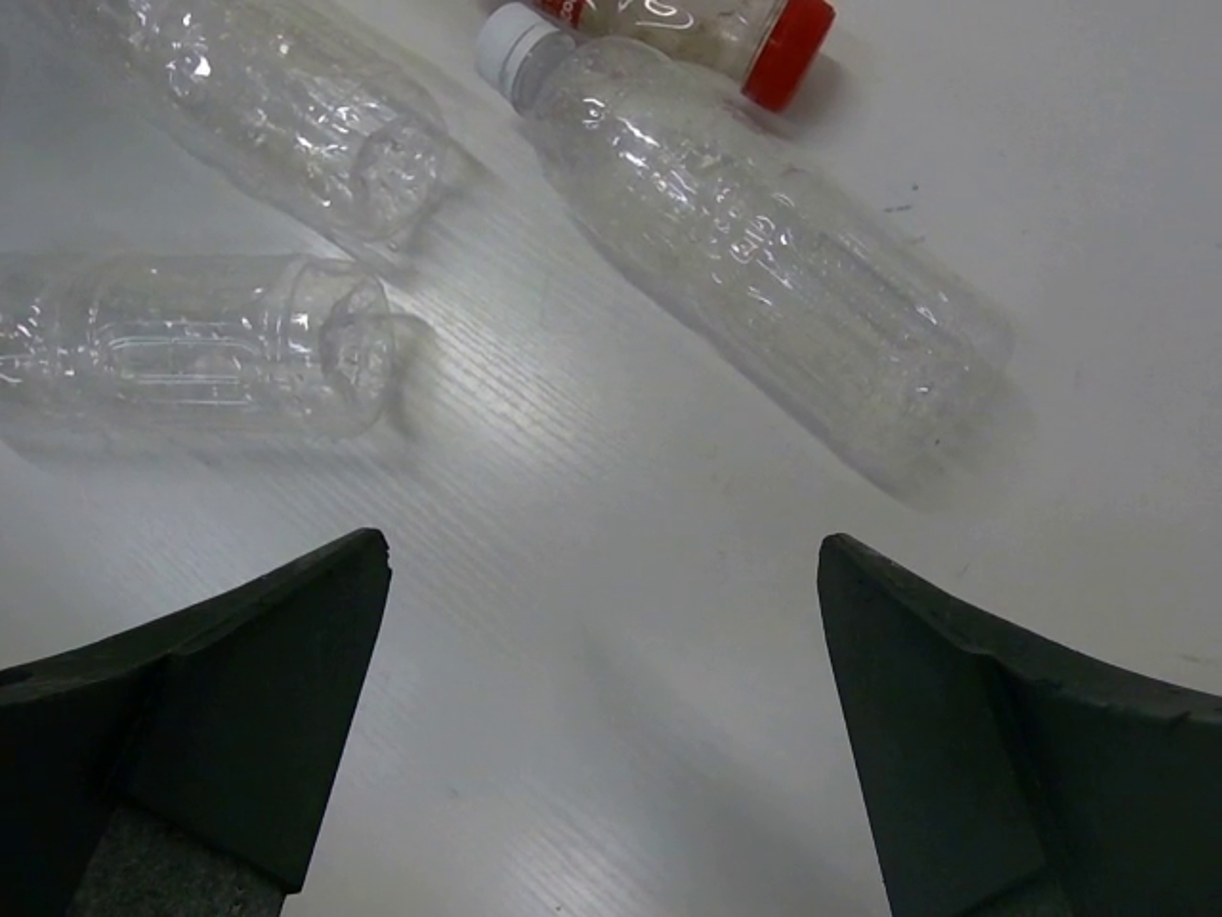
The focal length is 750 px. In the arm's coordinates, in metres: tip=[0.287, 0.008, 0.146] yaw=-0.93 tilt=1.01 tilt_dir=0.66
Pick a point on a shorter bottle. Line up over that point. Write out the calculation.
Shorter bottle: at (760, 42)
Spot straight below the gripper: (628, 552)
Gap right in the image ≈ 0.049 m
Gap up in the image ≈ 0.182 m
Image right, in the arm's axes = (cos(yaw), sin(yaw)) = (cos(-0.93), sin(-0.93)) = (0.598, -0.802)
Image up, in the arm's axes = (-sin(yaw), cos(yaw)) = (0.802, 0.598)
Move = gap right * image right + gap up * image up = 0.049 * (0.598, -0.802) + 0.182 * (0.802, 0.598) = (0.175, 0.070) m
Goal = tip + move = (0.287, 0.008) + (0.175, 0.070) = (0.462, 0.078) m
Length of the move = sqrt(0.175^2 + 0.070^2) = 0.188 m
Lined up to begin with (within 0.02 m)? 0.188 >= 0.02, so no
